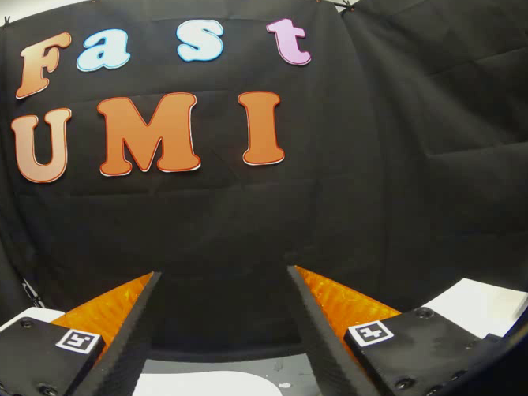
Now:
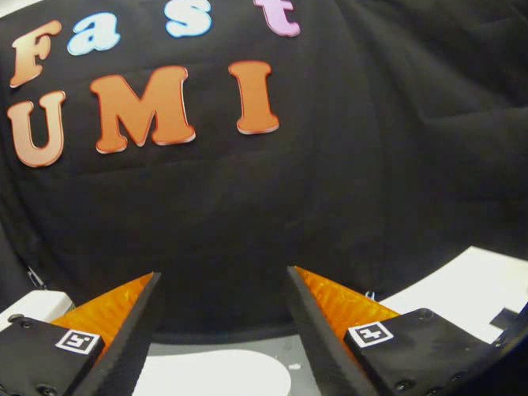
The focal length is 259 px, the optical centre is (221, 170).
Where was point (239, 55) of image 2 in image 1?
[249, 84]
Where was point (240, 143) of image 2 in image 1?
[244, 175]
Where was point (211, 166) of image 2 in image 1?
[214, 196]
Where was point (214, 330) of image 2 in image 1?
[206, 351]
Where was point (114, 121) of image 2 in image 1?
[119, 145]
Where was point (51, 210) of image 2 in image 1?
[51, 227]
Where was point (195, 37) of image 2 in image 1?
[206, 62]
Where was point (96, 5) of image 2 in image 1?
[108, 19]
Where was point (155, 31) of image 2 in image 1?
[166, 54]
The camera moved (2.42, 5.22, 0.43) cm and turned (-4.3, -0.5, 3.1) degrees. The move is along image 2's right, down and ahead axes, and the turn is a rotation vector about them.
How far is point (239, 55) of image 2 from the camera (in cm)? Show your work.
Same point in image 1: (249, 84)
Lens distortion: too large to triangulate
Depth by eye ≈ 94.7 cm
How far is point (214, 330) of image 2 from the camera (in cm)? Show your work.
Same point in image 1: (206, 351)
Lens distortion: too large to triangulate
Depth by eye ≈ 105.2 cm
